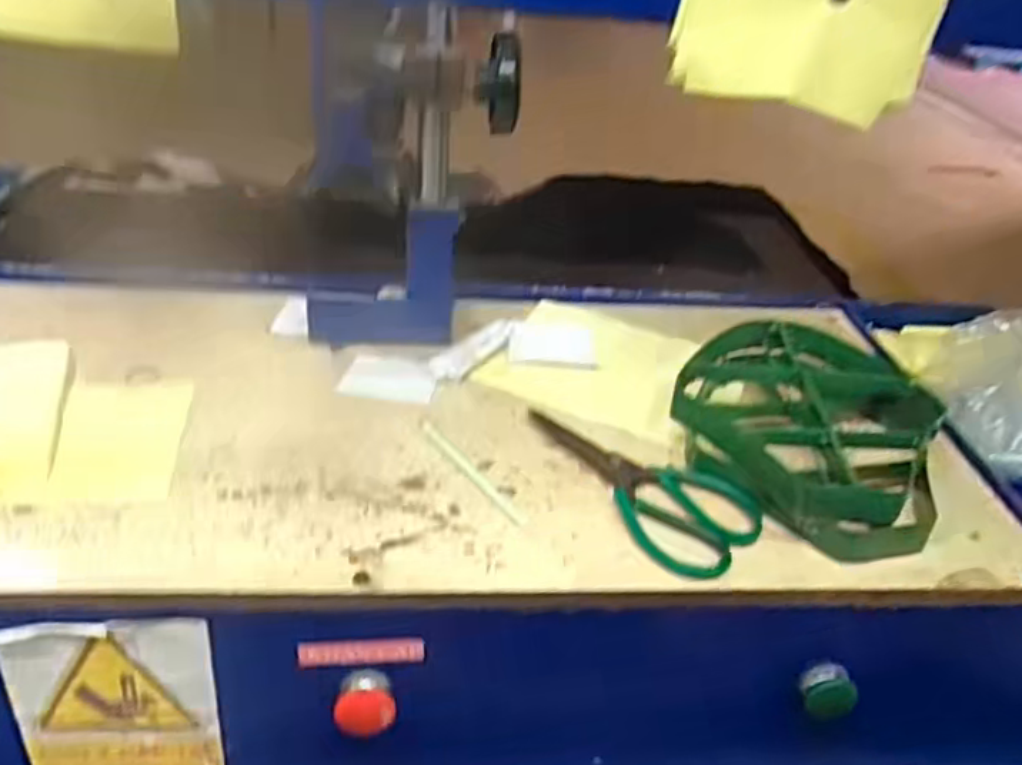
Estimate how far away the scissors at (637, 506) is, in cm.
66.9
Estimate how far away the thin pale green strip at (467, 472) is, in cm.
67.1
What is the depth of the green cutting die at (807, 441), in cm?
69.1
